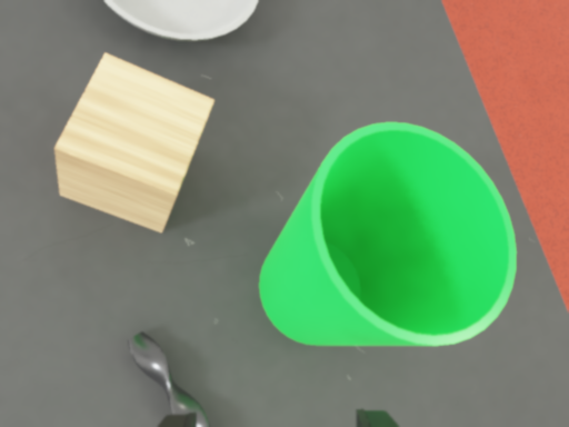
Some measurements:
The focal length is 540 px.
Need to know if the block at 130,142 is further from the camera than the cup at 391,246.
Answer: Nope
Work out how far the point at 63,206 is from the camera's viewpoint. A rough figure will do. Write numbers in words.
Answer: Twenty-five centimetres
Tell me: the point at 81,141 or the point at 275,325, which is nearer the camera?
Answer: The point at 81,141
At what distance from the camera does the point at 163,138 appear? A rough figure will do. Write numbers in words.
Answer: Twenty-two centimetres
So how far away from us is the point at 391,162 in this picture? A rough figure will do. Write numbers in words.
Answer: Twenty-two centimetres
